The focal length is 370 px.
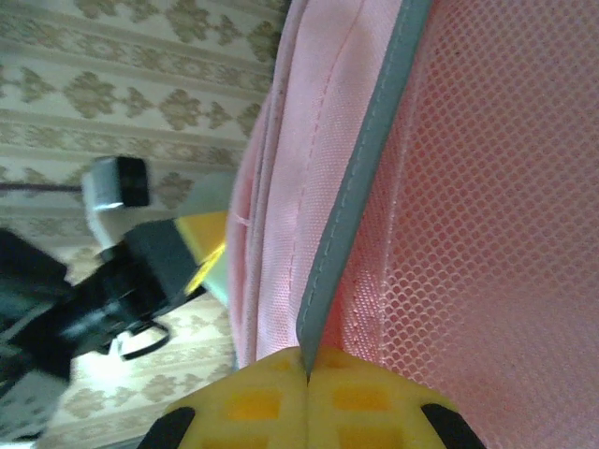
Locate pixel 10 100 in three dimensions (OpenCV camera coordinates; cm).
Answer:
(-41.0, -17.4, 50.8)

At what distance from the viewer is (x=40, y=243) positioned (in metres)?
0.58

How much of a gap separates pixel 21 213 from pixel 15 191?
0.117 feet

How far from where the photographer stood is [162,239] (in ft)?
0.81

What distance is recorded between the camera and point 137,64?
1.865 ft

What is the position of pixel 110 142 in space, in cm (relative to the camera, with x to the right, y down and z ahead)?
(-30.8, -13.1, 58.4)

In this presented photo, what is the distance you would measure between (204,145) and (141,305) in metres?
0.45

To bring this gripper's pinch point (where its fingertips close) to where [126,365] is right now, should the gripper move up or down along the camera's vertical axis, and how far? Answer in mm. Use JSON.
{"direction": "down", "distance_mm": 240}

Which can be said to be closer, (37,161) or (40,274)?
(40,274)

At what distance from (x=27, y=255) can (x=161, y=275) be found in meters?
0.12

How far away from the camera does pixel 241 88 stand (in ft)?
2.16

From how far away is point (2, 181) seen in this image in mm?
531

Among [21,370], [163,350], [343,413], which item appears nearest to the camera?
[343,413]

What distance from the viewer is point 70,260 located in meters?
0.61

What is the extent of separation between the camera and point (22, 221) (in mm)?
558

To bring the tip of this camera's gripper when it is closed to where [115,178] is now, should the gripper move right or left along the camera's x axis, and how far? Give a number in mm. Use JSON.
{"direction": "left", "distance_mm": 145}

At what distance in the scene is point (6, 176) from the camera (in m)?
0.53

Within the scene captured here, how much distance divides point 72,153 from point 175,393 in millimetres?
527

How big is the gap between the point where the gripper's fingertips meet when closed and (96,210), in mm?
250

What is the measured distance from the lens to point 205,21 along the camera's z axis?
59.6 cm

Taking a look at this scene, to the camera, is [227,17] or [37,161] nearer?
[37,161]

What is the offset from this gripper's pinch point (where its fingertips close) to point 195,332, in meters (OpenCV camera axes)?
(-0.224, 0.190, 0.666)

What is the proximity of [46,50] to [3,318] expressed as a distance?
419 millimetres

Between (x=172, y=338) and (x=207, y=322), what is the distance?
7.4cm

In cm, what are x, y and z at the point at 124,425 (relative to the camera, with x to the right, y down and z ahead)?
(-36.5, 41.1, 73.9)

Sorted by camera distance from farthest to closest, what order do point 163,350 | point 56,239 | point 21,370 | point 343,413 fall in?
point 163,350 → point 56,239 → point 21,370 → point 343,413
